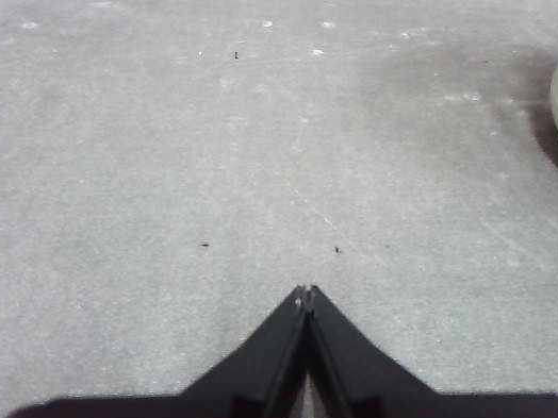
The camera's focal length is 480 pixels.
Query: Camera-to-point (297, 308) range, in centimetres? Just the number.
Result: 11
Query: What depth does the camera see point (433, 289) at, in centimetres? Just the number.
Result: 24
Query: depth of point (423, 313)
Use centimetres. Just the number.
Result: 23
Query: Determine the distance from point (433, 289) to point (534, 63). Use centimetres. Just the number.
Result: 31
